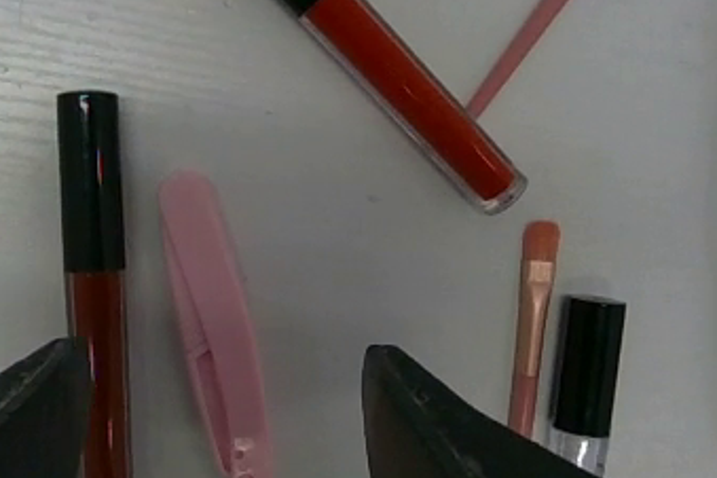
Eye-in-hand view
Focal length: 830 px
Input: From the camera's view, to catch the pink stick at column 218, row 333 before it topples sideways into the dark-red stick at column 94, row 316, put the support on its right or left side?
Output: left
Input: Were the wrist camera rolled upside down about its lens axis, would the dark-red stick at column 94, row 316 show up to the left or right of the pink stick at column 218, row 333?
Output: right
